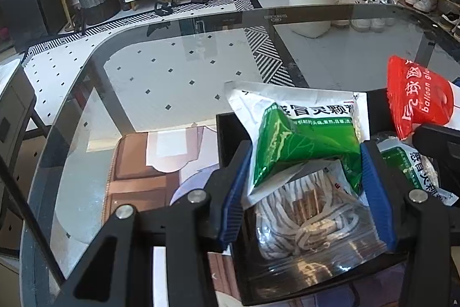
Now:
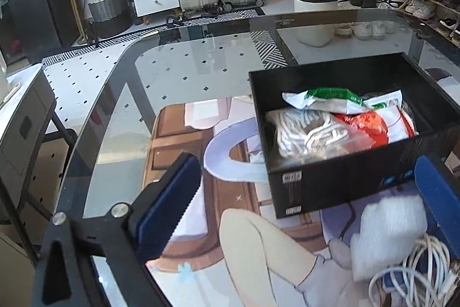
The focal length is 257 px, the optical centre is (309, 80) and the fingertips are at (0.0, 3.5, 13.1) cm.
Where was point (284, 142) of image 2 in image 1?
[265, 235]
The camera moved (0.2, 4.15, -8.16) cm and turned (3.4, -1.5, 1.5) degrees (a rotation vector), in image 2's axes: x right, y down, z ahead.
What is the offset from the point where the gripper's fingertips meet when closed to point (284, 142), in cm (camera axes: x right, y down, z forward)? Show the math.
Same point in image 1: (265, 235)
Lens distortion: too large to triangulate
Estimated depth ≈ 19.1 cm
Right of the camera = (x - centre x) * depth / focal length = (284 - 309) * 19.1 / 257 = -1.9 cm
Down from the camera = (y - centre y) * depth / focal length = (142 - 80) * 19.1 / 257 = 4.6 cm
From the fingertips = (right, down, depth) - fingertips = (-1.9, 4.6, 19.1) - (0.0, 3.5, 13.1) = (-1.9, 1.1, 6.0) cm
Would the fingertips close on that exact spot? no
